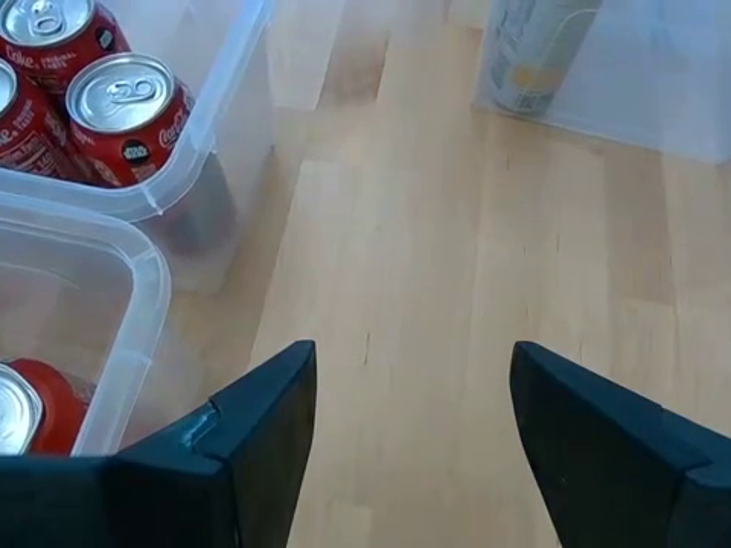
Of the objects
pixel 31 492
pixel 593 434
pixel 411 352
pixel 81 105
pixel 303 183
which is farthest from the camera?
pixel 303 183

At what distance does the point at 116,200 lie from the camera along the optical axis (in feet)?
0.635

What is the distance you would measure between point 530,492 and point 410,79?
0.326 metres

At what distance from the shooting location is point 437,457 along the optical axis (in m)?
0.299

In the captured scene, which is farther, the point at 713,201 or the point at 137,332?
the point at 713,201

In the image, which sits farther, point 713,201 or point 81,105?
point 713,201

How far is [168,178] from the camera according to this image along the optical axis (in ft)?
0.658

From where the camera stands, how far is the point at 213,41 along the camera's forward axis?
427mm

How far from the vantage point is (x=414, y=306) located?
13.30 inches

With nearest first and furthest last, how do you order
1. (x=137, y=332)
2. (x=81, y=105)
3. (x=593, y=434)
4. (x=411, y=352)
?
(x=593, y=434) < (x=137, y=332) < (x=81, y=105) < (x=411, y=352)

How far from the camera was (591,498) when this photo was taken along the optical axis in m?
0.074

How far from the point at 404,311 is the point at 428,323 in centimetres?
1.8

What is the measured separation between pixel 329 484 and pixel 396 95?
304 mm

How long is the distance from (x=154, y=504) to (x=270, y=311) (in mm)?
294

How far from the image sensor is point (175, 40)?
1.399 feet

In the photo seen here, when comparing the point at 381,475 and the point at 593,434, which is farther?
the point at 381,475

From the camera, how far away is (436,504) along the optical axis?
288 millimetres

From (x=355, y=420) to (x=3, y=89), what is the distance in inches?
10.39

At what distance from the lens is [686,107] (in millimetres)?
384

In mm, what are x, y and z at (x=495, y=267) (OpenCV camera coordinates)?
(92, -5, 352)

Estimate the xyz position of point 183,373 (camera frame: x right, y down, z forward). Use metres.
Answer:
(-0.117, 0.064, 0.312)

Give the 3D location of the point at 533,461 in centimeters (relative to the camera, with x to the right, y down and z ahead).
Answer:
(3.2, 3.6, 9.3)

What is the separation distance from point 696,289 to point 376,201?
236 millimetres
